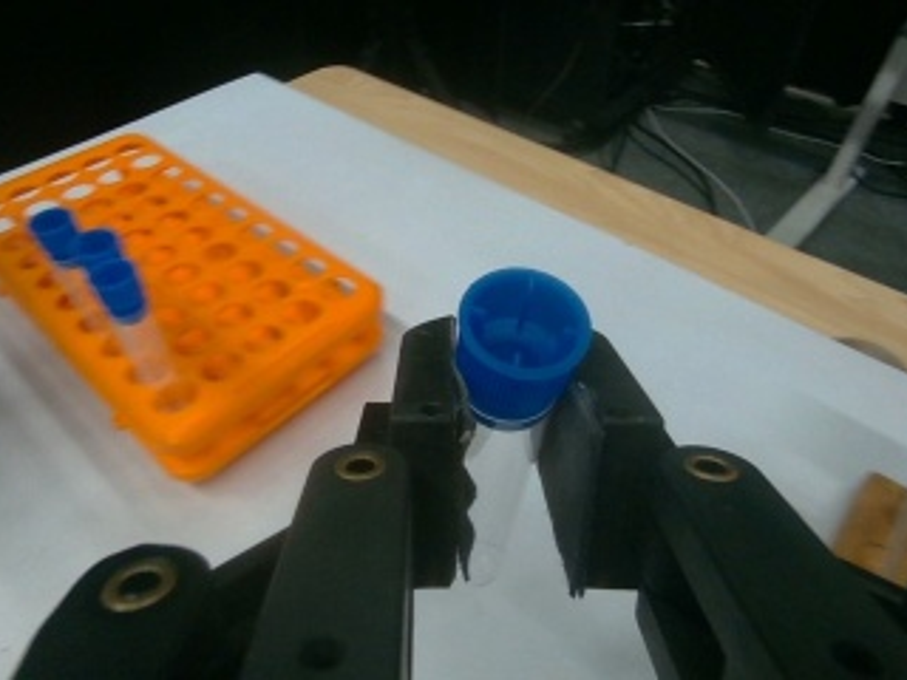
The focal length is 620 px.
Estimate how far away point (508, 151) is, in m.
0.520
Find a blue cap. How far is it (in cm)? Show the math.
Position in the image: (525, 318)
Endpoints: (524, 270), (524, 426)
Span in the image = 426 - 270 = 156 px
Actual span ~ 2.3 cm
Depth = focal length * actual span / span in the image = 620 * 2.3 / 156 = 9.1 cm
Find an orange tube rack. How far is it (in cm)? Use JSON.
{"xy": [265, 307], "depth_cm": 29.2}
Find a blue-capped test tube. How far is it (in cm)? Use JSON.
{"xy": [111, 276], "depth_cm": 20.9}
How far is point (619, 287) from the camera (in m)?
0.371
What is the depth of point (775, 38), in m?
1.440
